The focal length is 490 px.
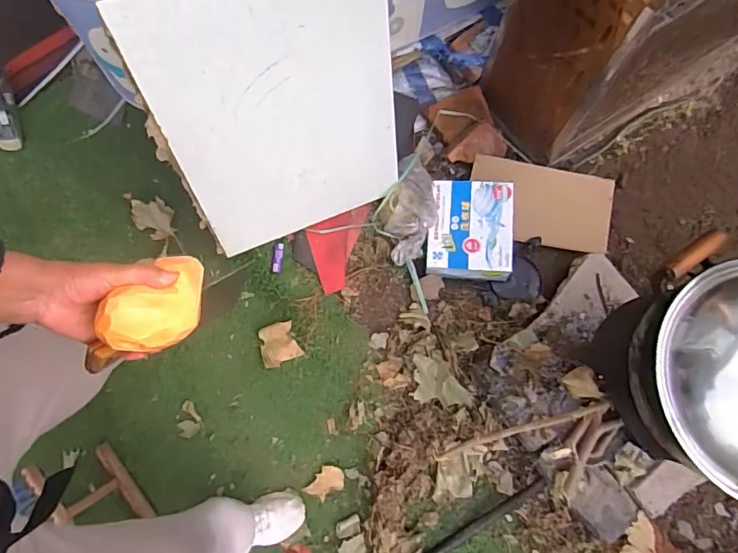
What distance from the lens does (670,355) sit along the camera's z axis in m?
0.812

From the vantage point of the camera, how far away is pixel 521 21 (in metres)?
1.186

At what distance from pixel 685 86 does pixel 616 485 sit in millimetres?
1073

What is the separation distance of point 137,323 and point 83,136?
109.8 cm

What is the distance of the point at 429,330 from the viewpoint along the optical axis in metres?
1.219

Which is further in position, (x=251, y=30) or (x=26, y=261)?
(x=251, y=30)

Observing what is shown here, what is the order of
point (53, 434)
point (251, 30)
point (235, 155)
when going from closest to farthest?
point (251, 30)
point (235, 155)
point (53, 434)

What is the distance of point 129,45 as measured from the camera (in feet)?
2.505

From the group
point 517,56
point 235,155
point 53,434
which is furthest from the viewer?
point 517,56

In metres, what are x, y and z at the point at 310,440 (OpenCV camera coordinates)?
(-0.146, 0.405, 1.193)

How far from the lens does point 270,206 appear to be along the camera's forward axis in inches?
43.33

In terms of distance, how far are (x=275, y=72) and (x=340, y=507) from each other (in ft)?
3.168

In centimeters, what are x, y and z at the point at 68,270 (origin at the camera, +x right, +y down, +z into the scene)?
(-28.2, -0.5, 43.7)

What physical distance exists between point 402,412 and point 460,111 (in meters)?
0.813

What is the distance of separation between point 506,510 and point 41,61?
1713 millimetres

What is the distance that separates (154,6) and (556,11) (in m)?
0.808

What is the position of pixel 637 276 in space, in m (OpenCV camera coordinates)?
(0.698, 0.001, 1.336)

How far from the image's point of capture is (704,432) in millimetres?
768

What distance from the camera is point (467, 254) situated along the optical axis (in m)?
1.192

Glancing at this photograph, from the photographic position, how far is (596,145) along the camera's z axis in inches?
53.78

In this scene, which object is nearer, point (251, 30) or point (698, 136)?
point (251, 30)

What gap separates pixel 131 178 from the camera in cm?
127.9

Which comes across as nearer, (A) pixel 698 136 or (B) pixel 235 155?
(B) pixel 235 155
